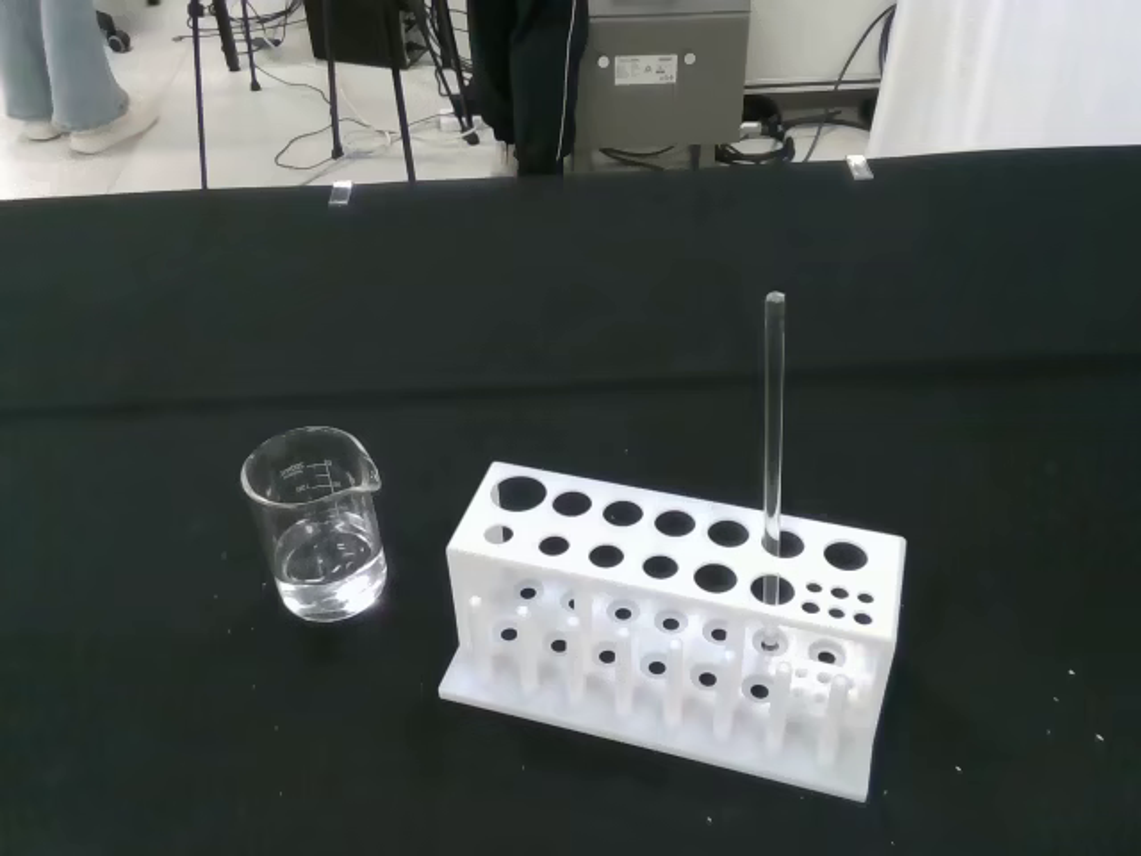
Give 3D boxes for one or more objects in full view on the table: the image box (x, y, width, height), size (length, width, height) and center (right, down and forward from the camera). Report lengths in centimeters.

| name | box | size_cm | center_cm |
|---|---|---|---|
| white test tube rack | [440, 464, 466, 337] | [22.5, 9.7, 9.0] | [5.1, 10.4, 58.1] |
| glass beaker | [241, 426, 146, 196] | [7.3, 6.8, 9.6] | [-14.5, 5.8, 63.8] |

